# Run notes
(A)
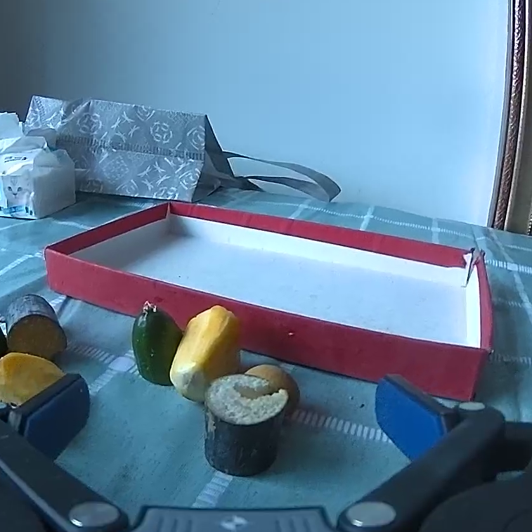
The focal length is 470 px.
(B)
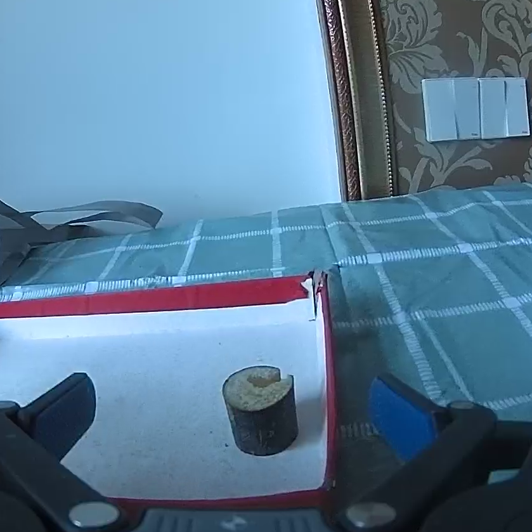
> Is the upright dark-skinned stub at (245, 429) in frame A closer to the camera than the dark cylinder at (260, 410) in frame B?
yes
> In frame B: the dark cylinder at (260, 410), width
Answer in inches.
1.3 inches
